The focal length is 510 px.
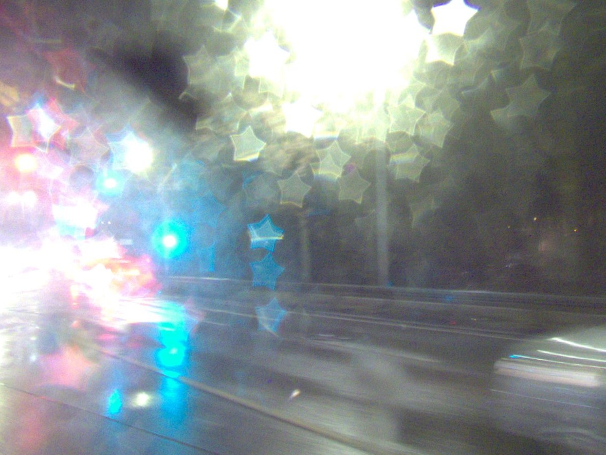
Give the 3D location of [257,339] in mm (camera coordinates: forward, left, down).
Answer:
(9783, 870, 2098)

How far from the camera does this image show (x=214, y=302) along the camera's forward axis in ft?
65.0

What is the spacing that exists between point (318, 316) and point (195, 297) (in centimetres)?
861

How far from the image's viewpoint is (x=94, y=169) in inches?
1001

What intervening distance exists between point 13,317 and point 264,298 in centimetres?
779

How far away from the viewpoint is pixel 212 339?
10028 mm

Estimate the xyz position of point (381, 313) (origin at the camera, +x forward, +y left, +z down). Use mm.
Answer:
(13187, -2020, 2158)

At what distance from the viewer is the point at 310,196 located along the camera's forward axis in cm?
2199

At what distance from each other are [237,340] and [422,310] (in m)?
5.18

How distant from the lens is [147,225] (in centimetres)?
4948

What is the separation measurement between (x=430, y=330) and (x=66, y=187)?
66.1 feet

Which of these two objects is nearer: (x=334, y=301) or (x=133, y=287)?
(x=334, y=301)

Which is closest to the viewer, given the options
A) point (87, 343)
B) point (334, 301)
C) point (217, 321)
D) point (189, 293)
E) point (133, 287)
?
point (87, 343)

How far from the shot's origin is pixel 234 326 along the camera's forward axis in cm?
1199

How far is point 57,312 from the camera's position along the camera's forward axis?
53.3 feet

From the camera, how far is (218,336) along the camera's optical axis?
412 inches

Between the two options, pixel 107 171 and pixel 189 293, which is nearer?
pixel 189 293

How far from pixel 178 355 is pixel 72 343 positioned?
17.5m

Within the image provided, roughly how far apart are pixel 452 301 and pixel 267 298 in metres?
7.49

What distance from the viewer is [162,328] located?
11950mm

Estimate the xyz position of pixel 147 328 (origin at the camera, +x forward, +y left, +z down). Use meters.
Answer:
(11.86, 3.66, 2.30)

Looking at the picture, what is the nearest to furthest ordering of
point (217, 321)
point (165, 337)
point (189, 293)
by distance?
1. point (165, 337)
2. point (217, 321)
3. point (189, 293)

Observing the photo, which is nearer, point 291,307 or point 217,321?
point 217,321
